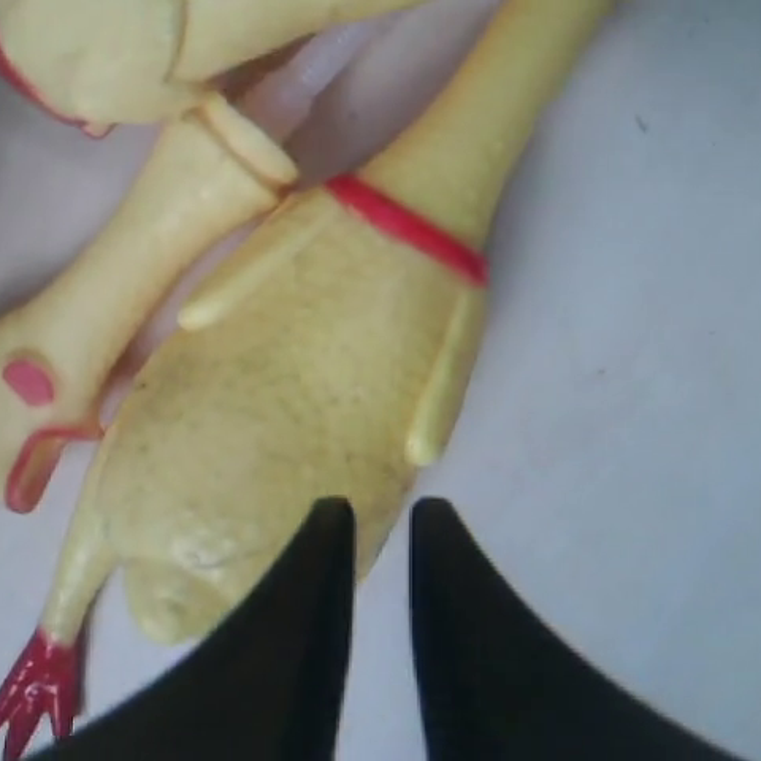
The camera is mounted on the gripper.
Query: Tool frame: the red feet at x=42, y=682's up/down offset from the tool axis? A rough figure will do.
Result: Down by 5 inches
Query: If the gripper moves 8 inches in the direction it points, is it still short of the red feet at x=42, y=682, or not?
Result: No
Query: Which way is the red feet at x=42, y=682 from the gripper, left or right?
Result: Left
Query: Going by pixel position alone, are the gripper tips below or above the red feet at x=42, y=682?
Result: Above
